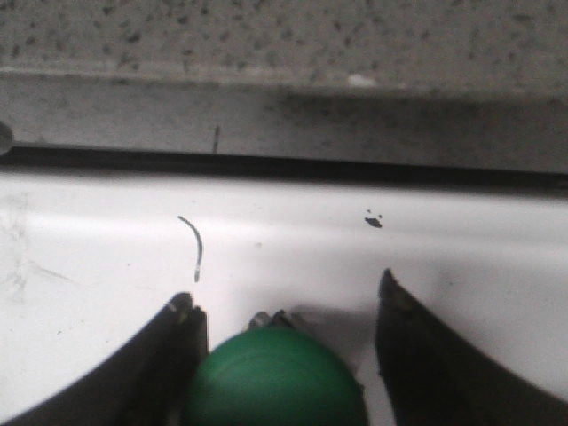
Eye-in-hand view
<question>What's the distance from my viewpoint to the spot at (477,380)? Reply in plain English.</question>
<answer>The distance from the camera to the spot at (477,380) is 2.8 in.</answer>
<question>Compare the spot at (102,338) with the spot at (219,364): which one is closer to the camera? Reply in plain English.</question>
<answer>Looking at the spot at (102,338) and the spot at (219,364), what sits nearer the lens is the spot at (219,364).</answer>
<question>Is the spot at (232,327) nearer to the camera than the spot at (288,130), or the other way round? Reply in plain English.</question>
<answer>Comparing how far the spot at (288,130) and the spot at (232,327) are from the camera, the nearer is the spot at (288,130).</answer>
<question>How far is the spot at (288,130) from the spot at (477,380)? Reply in plain English.</question>
<answer>In the real scene, the spot at (288,130) and the spot at (477,380) are separated by 2.7 in, point to point.</answer>
<question>What's the 3D distance the spot at (285,284) to the spot at (232,327)? Reply in plain English.</question>
<answer>The spot at (285,284) and the spot at (232,327) sit about 1.0 in from each other.</answer>
<question>Relative to the camera, is the spot at (341,14) nearer than the spot at (285,284)?</question>
<answer>Yes</answer>
<question>How much is the distance from the spot at (219,364) to the spot at (341,14)? Reply in plain English.</question>
<answer>The 3D distance between the spot at (219,364) and the spot at (341,14) comes to 3.0 in.</answer>
